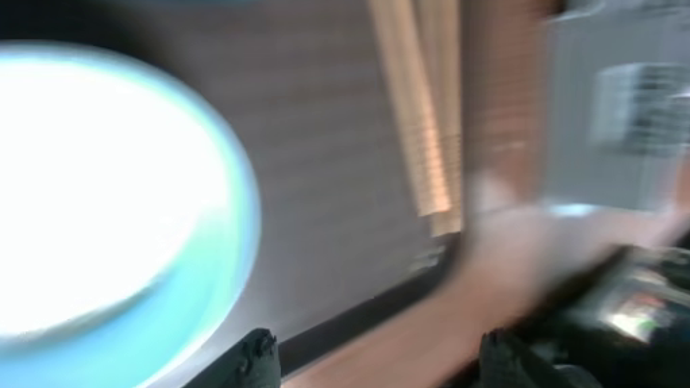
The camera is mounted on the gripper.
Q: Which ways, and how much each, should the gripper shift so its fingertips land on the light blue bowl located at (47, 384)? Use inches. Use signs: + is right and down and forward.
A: [-4.6, +2.2, +1.5]
